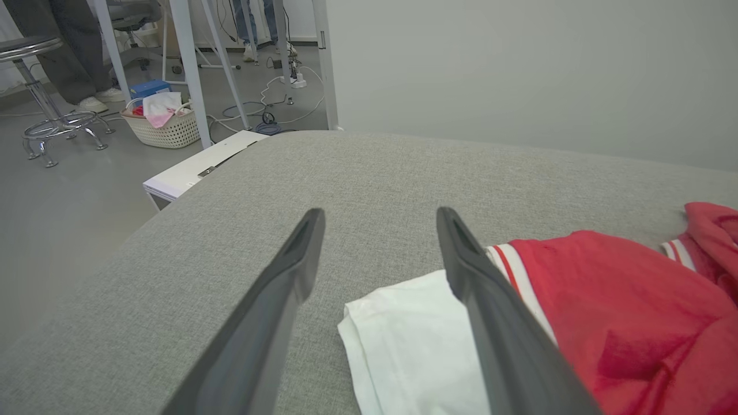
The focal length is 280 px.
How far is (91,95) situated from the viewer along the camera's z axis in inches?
64.06

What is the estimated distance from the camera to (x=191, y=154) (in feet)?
3.835

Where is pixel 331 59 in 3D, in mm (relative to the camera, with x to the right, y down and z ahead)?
(-79, -306, 617)

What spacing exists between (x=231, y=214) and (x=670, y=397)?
322mm

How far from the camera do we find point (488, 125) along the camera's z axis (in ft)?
1.969

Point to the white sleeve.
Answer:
[403, 340]

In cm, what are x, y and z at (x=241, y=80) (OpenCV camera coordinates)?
(-92.1, -86.1, 204.0)

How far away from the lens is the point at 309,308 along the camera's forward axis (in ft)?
0.624

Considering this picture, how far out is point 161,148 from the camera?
1.238 metres

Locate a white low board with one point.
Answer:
(195, 168)

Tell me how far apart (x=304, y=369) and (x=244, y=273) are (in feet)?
0.300

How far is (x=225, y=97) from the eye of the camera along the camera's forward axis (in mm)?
1741

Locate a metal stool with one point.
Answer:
[40,86]

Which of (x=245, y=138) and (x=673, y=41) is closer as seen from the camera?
(x=673, y=41)

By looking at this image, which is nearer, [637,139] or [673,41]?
[673,41]

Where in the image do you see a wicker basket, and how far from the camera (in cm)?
(170,135), 114.4 cm

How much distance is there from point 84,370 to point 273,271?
0.203 m

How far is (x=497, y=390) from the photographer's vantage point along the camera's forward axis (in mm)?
58

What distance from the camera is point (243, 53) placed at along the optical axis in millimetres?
2500

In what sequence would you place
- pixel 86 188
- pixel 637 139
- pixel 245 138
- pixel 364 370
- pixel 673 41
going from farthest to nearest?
pixel 86 188
pixel 245 138
pixel 637 139
pixel 673 41
pixel 364 370

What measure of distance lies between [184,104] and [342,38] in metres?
0.914
